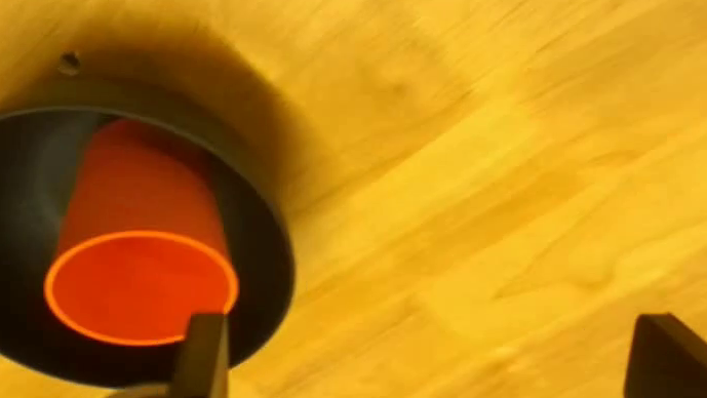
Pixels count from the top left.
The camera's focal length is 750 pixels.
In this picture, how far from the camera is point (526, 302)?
I'd estimate 469 millimetres.

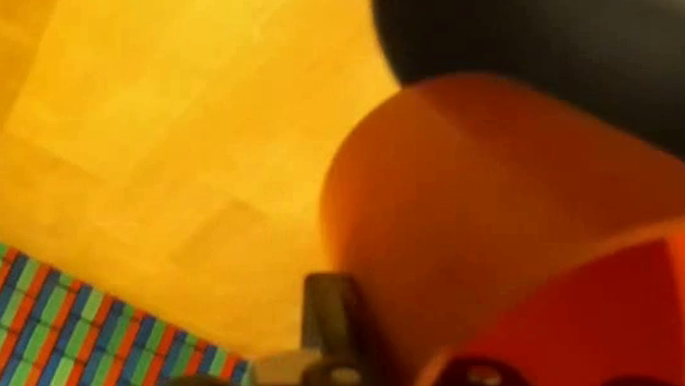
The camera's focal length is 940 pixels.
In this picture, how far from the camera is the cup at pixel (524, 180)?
I'd estimate 151 millimetres.

